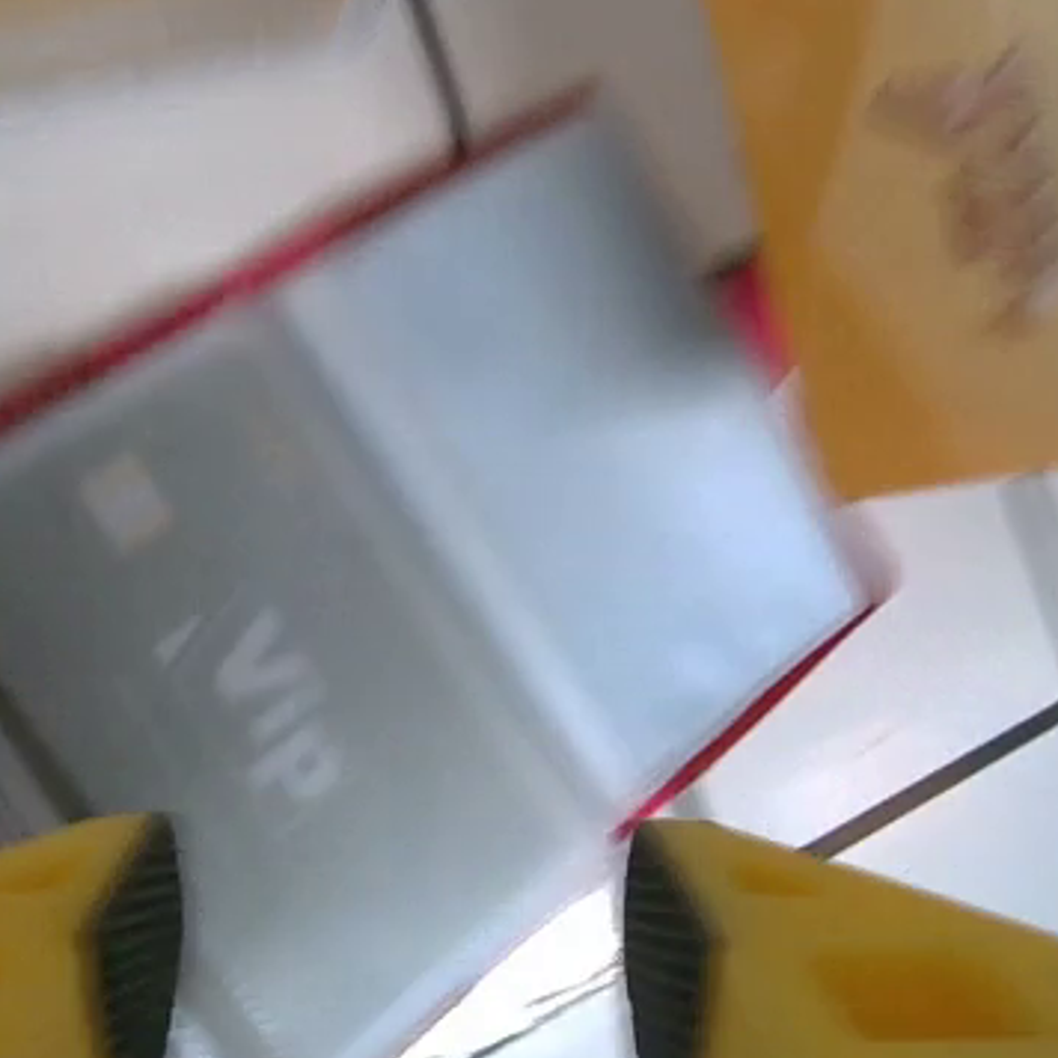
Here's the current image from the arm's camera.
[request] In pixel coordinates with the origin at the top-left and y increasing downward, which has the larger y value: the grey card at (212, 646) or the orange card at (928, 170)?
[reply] The grey card.
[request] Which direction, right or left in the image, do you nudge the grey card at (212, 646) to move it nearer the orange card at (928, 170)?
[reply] Right.
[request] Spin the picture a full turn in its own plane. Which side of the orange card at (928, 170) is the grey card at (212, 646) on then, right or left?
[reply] Left.
